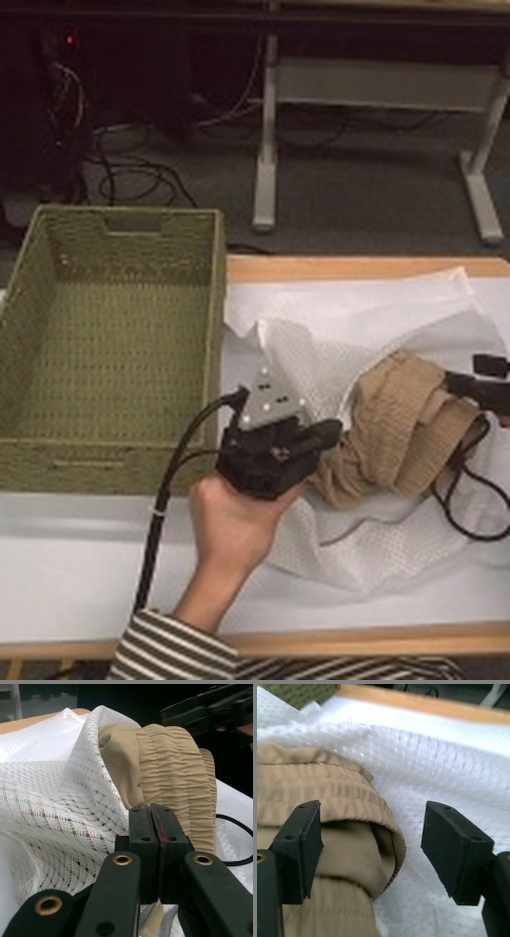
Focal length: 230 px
depth check: pixel (446, 923) vs pixel (341, 702), which is farther
Tell me briefly.
Answer: Pixel (341, 702).
Is pixel (465, 824) nearer than 0.2 m to the camera or not? (yes/no)
Answer: Yes.
I'd like to know the distance between pixel (341, 702) and pixel (387, 710). A rough figure will do. Tell me briefly.
Answer: Around 0.09 m.
Does pixel (496, 922) or pixel (387, 710) sit farther from the camera? Tell me briefly.
Answer: Pixel (387, 710) is the farther one.
Which is closer to where the photo was taken from, pixel (445, 908) or pixel (418, 820)? Tell me briefly.
Answer: That would be pixel (445, 908).
Checking: how far is pixel (496, 922) from pixel (445, 908)? A rough figure will do. Tell me briefly.
Answer: About 0.14 m, straight-line.
